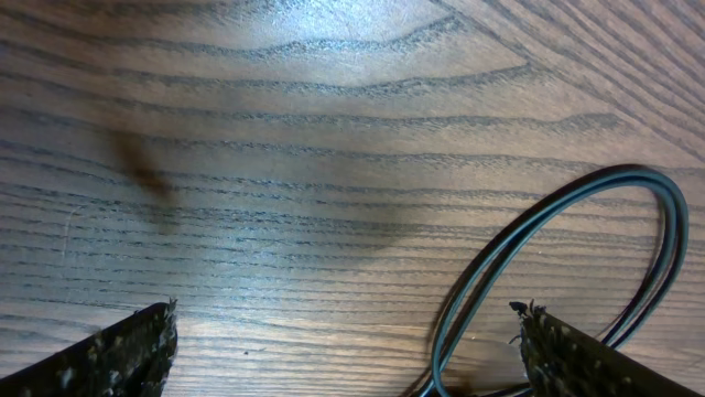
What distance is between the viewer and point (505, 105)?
0.396ft

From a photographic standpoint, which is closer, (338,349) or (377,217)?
(377,217)

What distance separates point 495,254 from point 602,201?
0.185 feet

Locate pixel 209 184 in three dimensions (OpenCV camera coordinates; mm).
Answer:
(-43, -4, 106)

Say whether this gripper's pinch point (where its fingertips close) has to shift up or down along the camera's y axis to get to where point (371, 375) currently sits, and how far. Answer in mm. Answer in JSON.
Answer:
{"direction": "down", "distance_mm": 55}

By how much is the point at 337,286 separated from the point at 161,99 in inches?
3.52

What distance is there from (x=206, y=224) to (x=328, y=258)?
45 millimetres

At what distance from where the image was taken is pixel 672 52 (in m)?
0.130

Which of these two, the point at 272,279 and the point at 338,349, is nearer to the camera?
the point at 272,279

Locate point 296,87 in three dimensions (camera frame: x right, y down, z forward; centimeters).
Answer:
(-1.6, -3.1, 9.9)

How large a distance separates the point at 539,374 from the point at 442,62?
0.088 m

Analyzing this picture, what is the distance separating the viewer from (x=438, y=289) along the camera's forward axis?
0.161 m

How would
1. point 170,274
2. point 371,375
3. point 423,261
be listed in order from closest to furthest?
point 170,274 < point 423,261 < point 371,375

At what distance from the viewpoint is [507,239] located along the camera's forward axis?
15.5 cm

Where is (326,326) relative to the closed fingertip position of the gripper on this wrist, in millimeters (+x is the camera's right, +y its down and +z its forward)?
(-11, 20, 57)

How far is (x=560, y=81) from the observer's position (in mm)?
122

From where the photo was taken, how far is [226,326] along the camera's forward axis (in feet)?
0.446

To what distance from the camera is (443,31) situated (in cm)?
10.2

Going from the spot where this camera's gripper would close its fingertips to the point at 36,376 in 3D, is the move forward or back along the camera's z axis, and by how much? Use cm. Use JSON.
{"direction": "back", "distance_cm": 3.7}

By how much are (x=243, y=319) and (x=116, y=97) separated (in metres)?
0.088

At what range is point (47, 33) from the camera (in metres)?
0.077

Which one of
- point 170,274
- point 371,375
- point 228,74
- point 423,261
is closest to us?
point 228,74

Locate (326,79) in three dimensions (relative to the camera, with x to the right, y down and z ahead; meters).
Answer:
(-0.008, -0.033, 0.100)

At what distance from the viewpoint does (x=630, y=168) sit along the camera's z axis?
15.6 centimetres

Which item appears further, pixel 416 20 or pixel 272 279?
pixel 272 279

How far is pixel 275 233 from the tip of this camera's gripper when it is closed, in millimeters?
42

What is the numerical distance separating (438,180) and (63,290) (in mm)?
127
